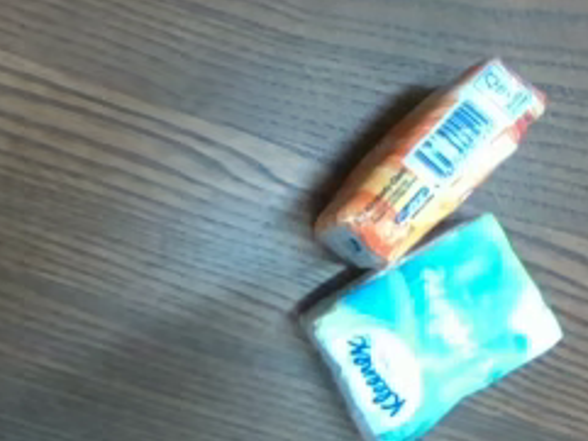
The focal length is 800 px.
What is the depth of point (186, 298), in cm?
28.3
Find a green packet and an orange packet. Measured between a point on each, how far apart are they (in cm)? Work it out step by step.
Green packet: at (440, 325), depth ~ 26.3 cm
Orange packet: at (450, 142), depth ~ 24.7 cm
Offset across the image ~ 6.0 cm
Depth offset = 26.3 - 24.7 = 1.6 cm
Total distance = sqrt(offset across the image**2 + depth offset**2) = sqrt(6.0**2 + 1.6**2) = 6.2 cm
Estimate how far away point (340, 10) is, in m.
0.298
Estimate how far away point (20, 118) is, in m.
0.280
